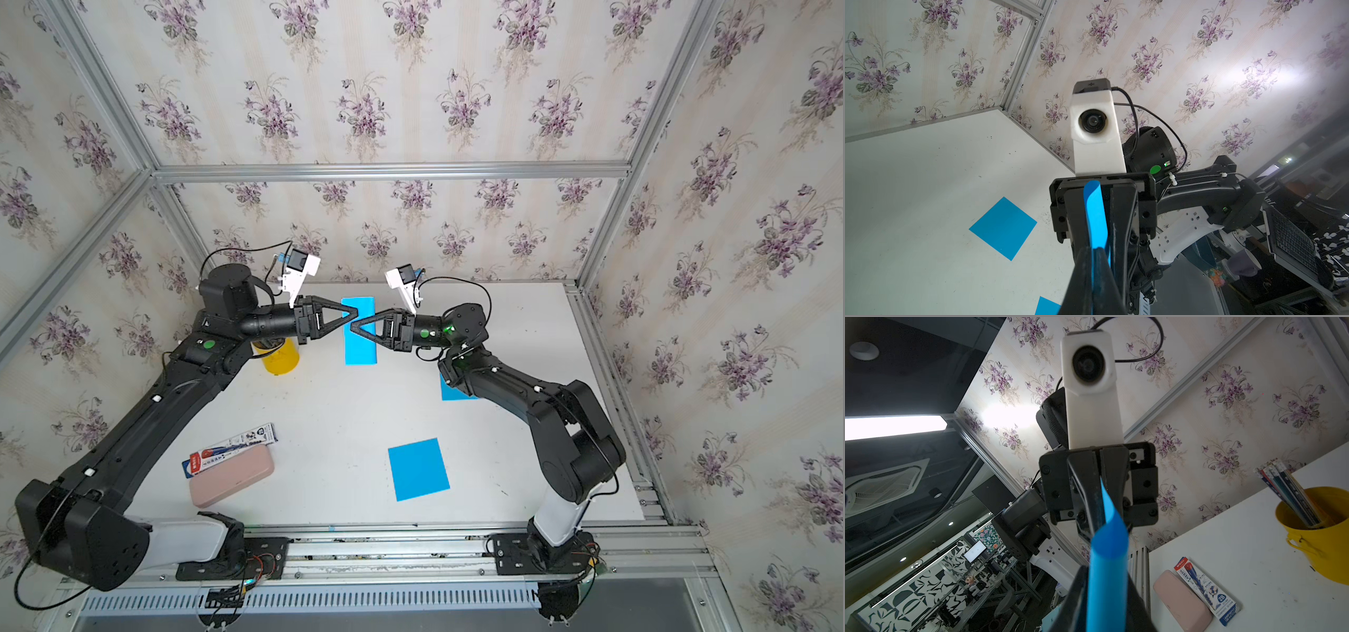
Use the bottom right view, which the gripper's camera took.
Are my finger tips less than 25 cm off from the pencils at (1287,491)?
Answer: no
